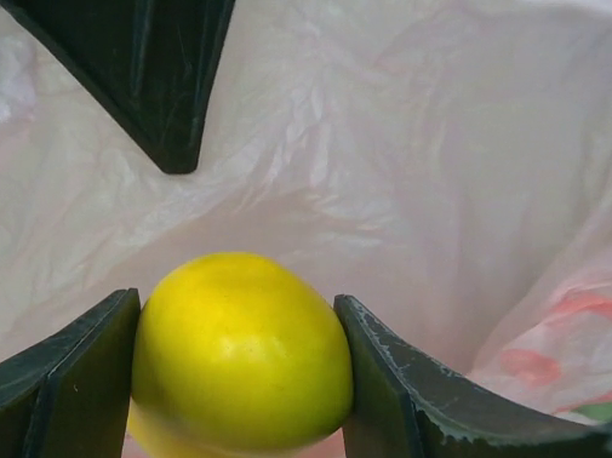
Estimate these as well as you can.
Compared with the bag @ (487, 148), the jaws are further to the left in the image.
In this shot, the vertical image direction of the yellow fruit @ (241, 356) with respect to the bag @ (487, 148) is down.
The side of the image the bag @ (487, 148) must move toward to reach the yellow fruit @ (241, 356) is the left.
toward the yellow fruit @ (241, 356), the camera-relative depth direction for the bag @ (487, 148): closer
